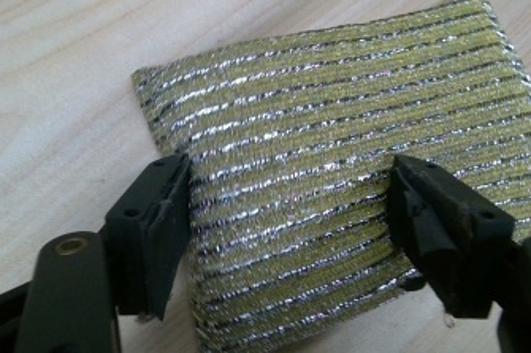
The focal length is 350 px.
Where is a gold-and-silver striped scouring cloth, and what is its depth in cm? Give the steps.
Location: (290, 111)
Endpoints: (325, 30), (395, 295)
Apparent span = sqrt((395 - 325)**2 + (295 - 30)**2) = 274 px
True span ~ 8.8 cm
Depth = focal length * true span / apparent span = 350 * 8.8 / 274 = 11.2 cm
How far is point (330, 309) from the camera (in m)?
0.101
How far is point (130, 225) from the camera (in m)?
0.065
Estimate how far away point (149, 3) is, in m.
0.121
